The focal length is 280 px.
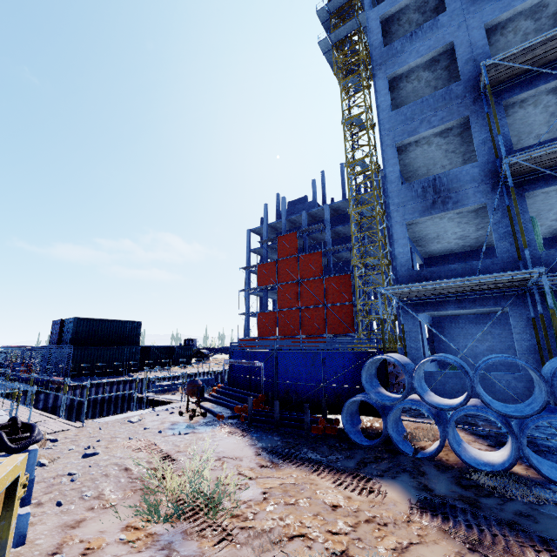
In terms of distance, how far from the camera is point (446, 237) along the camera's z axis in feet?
50.1

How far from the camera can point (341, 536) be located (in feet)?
12.7

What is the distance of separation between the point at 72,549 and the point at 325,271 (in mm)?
43554

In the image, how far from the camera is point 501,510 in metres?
4.50

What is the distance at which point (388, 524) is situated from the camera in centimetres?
418

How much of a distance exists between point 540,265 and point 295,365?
9034mm

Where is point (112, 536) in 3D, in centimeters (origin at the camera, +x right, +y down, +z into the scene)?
(-239, 372, 402)

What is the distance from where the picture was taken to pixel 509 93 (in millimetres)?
10844

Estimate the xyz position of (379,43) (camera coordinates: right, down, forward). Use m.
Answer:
(5.32, -12.45, 14.73)

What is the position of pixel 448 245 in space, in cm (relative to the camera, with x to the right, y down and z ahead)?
(1017, -195, 1664)

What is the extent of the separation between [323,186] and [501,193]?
4574cm

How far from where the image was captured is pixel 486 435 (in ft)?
24.4

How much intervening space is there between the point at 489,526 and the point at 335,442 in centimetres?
384

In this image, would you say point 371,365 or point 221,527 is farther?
point 371,365

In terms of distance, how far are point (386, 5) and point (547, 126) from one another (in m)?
10.3

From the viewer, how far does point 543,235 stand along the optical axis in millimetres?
15195

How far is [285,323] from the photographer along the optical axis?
41.1 meters

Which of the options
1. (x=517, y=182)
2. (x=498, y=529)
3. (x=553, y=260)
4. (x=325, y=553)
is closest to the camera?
(x=325, y=553)

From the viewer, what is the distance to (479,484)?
526cm

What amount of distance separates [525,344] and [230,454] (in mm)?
9914

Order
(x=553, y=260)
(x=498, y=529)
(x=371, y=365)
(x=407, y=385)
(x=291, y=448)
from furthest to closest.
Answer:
1. (x=553, y=260)
2. (x=371, y=365)
3. (x=291, y=448)
4. (x=407, y=385)
5. (x=498, y=529)

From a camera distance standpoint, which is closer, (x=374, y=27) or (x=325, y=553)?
(x=325, y=553)

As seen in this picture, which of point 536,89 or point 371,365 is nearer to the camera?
point 371,365
